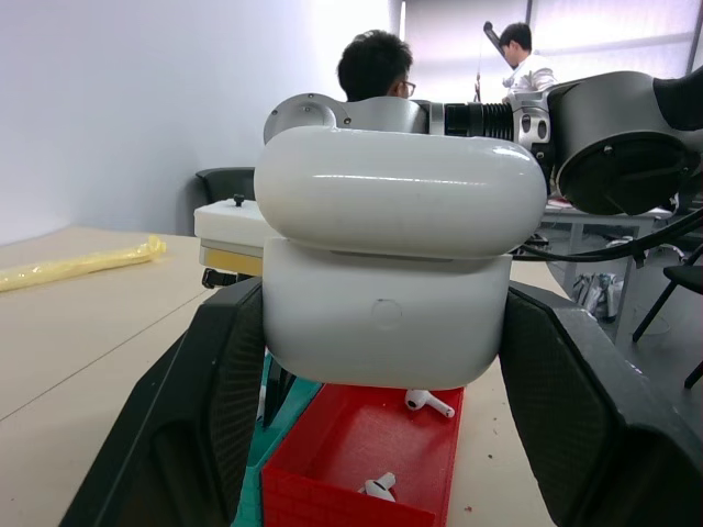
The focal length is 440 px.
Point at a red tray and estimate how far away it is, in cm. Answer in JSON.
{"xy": [357, 434], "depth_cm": 30.4}
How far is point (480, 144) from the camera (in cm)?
8.0
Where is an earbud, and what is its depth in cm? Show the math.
Position in the image: (415, 397)
Edges: (406, 397), (450, 406)
Apparent span = √((450 - 406)² + (406 - 397)²) = 45 px
Real span ≈ 3.3 cm
Depth = focal length × real span / apparent span = 440 × 3.3 / 45 = 32.3 cm
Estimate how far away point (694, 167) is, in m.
0.227
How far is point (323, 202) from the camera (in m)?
0.075
